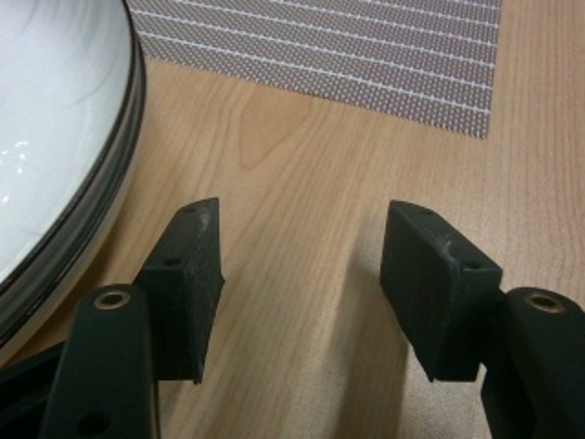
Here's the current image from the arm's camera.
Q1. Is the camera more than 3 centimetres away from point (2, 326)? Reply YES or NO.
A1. YES

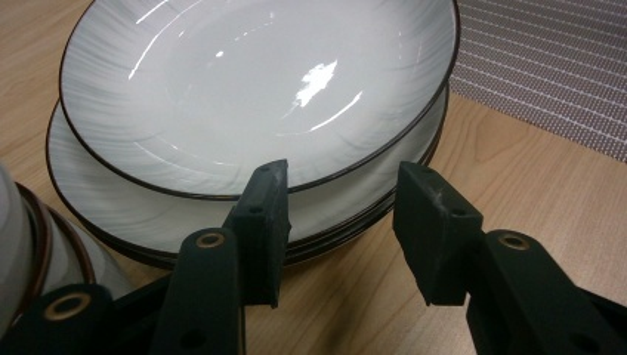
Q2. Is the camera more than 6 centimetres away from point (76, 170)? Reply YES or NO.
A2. YES

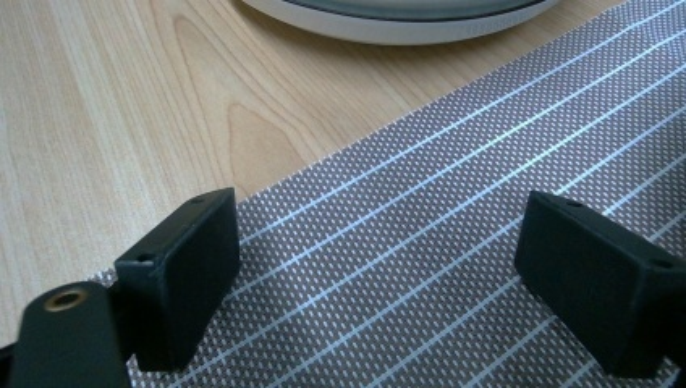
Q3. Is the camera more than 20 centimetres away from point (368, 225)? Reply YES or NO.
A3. NO

